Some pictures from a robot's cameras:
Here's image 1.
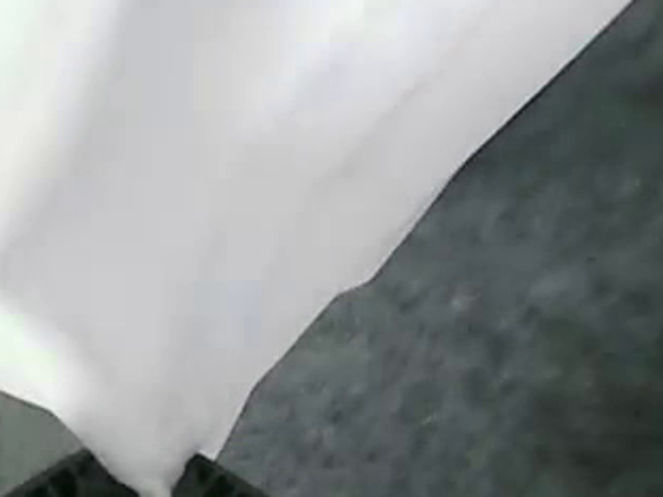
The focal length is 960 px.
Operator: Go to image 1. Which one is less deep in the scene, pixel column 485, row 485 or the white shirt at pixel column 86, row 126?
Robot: The white shirt at pixel column 86, row 126
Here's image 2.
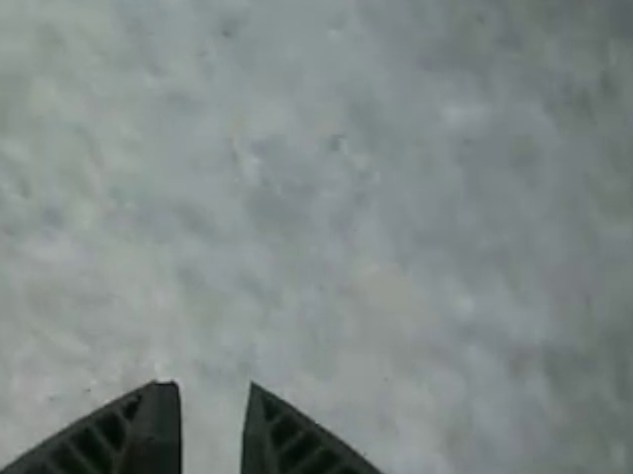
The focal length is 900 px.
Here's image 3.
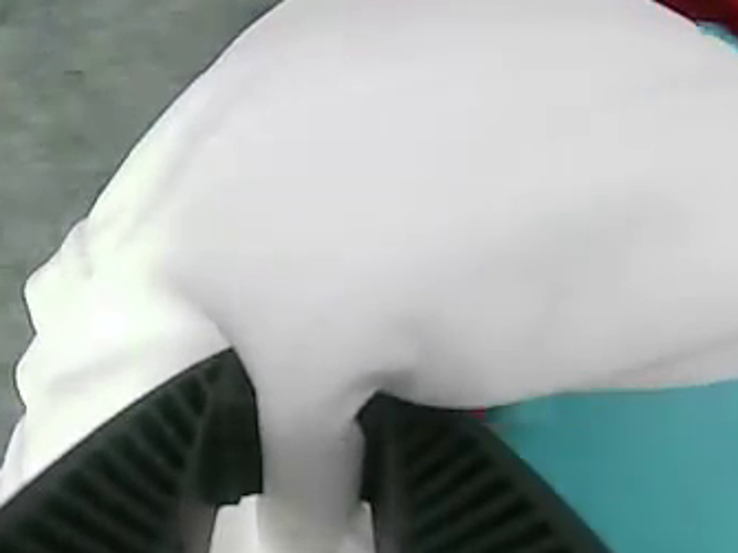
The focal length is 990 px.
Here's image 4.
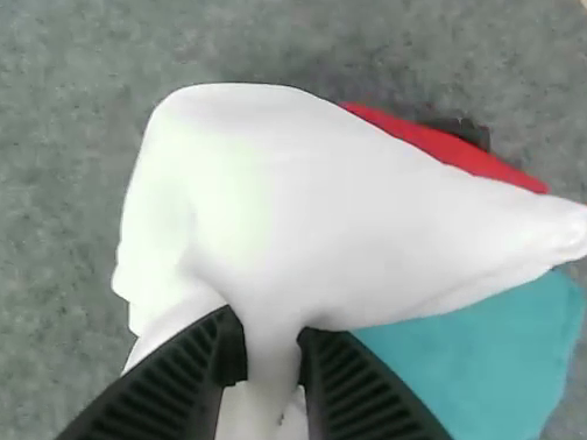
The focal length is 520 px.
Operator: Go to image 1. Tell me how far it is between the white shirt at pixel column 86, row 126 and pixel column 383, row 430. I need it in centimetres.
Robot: 9.7 cm
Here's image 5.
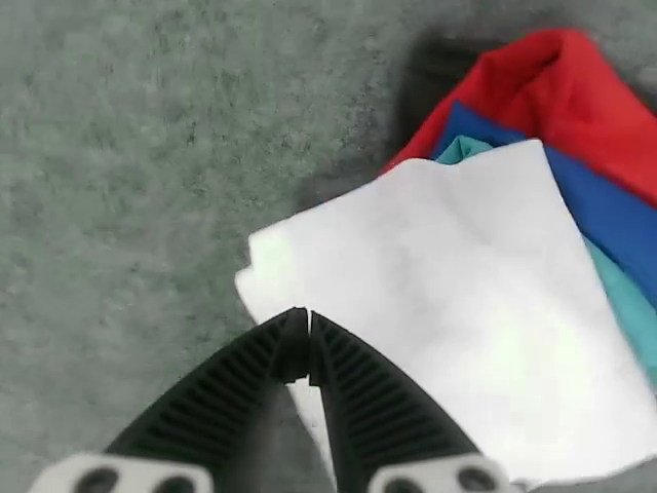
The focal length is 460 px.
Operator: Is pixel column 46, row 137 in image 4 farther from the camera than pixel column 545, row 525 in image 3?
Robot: Yep
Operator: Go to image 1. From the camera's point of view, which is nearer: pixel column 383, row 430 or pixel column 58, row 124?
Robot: Pixel column 58, row 124
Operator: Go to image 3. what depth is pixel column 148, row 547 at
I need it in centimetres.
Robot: 9.6 cm
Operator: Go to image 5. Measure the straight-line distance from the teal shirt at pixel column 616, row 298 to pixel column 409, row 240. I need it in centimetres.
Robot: 10.5 cm
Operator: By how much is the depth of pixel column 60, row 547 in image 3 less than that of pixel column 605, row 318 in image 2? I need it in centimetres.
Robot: 15.2 cm
